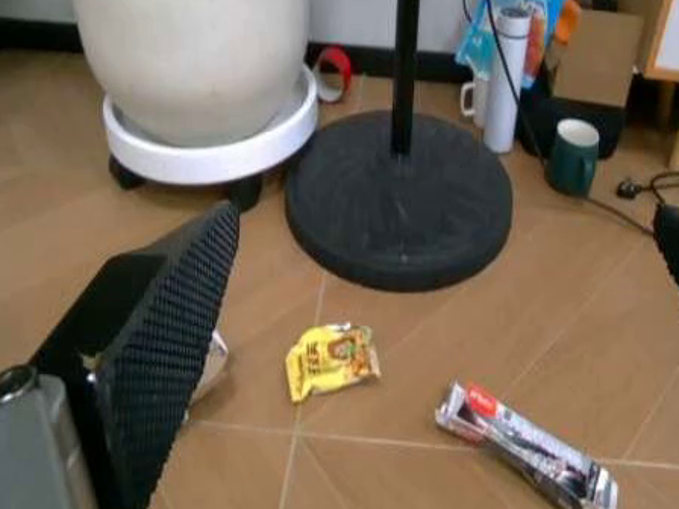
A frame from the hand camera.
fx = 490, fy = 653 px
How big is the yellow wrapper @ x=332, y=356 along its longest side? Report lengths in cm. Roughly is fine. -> 12
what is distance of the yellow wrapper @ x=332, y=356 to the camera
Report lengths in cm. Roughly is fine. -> 68
